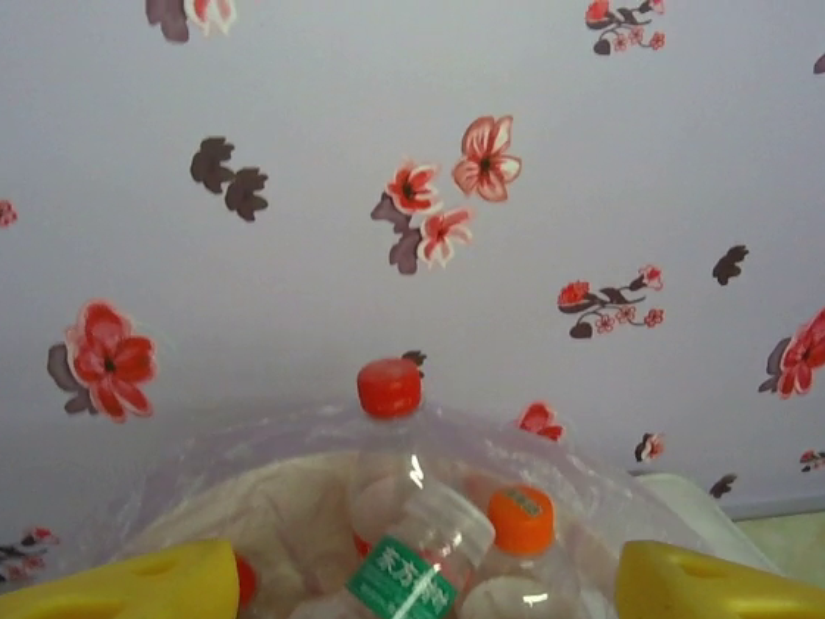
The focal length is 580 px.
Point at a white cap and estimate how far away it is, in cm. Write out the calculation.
Position in the image: (437, 503)
Endpoints: (444, 531), (468, 501)
Size in the image = sqrt((468 - 444)^2 + (531 - 501)^2) = 38 px
Physical size ≈ 1.6 cm
Depth = focal length * physical size / size in the image = 580 * 1.6 / 38 = 24.4 cm
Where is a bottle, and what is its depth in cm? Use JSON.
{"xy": [518, 609], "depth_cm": 26.9}
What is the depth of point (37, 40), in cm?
37.2
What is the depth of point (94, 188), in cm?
42.2
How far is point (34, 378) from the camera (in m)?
0.487
